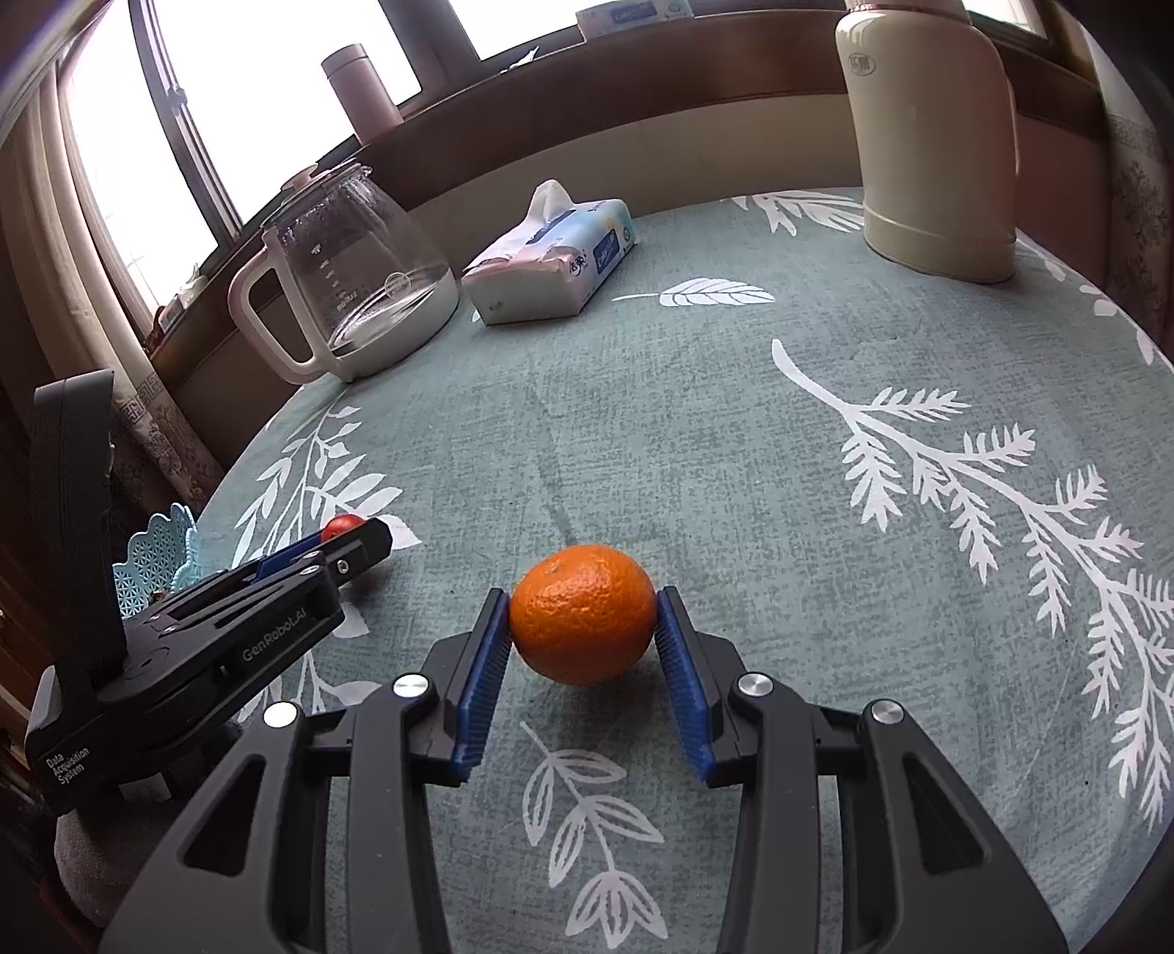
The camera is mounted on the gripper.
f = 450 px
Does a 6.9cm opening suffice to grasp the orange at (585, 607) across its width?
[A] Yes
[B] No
[A] Yes
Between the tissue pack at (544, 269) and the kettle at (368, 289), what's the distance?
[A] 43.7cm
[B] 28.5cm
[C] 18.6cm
[C] 18.6cm
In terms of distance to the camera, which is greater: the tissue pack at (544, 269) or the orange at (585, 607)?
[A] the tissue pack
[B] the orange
[A] the tissue pack
